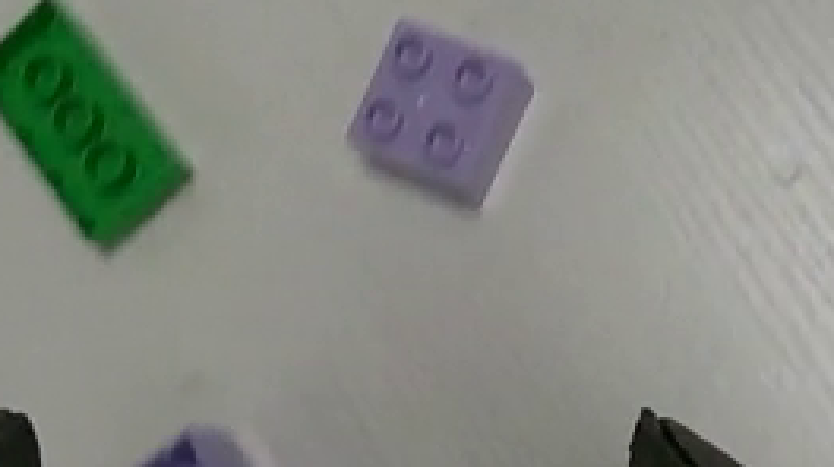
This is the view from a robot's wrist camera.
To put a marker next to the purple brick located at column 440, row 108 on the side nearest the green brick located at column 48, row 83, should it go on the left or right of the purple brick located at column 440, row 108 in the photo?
left
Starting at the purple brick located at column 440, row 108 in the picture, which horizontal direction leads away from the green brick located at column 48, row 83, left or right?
right
